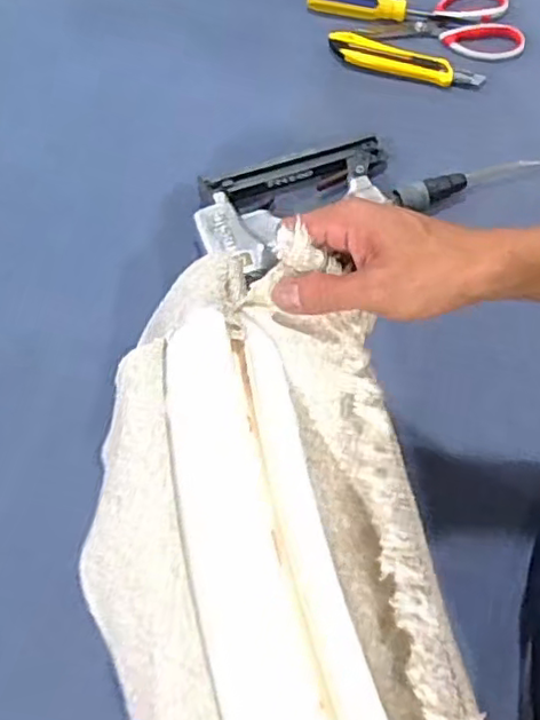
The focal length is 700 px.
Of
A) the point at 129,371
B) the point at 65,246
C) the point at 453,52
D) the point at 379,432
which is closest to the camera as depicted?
the point at 379,432

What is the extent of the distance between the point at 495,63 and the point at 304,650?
0.610 metres

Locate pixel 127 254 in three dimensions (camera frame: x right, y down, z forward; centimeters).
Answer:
(-12.4, -9.8, 64.4)

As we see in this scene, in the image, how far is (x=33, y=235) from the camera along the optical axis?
65.0 cm

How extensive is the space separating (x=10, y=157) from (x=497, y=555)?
54.3 centimetres

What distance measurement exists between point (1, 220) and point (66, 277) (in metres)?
0.086

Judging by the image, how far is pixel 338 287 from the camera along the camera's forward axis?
383mm

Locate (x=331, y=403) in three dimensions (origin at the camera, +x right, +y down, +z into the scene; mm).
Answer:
(36, 21, 406)

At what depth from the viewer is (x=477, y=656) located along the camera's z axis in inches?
20.84

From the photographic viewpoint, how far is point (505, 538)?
562 mm

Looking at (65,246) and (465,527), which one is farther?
(65,246)

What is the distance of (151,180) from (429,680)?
49.7 centimetres

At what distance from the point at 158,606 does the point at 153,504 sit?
4.8 centimetres

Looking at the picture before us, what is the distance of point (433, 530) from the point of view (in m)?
0.565

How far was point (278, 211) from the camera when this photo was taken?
0.633 m

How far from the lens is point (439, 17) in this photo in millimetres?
726

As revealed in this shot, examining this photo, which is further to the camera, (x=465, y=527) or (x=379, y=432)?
(x=465, y=527)

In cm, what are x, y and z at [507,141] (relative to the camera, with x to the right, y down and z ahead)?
(24.9, -22.7, 68.7)

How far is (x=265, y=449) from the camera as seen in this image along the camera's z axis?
40.4 cm

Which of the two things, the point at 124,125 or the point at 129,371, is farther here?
the point at 124,125

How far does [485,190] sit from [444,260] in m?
0.334

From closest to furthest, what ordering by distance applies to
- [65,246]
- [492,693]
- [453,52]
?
[492,693] → [65,246] → [453,52]

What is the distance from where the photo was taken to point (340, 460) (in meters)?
0.410
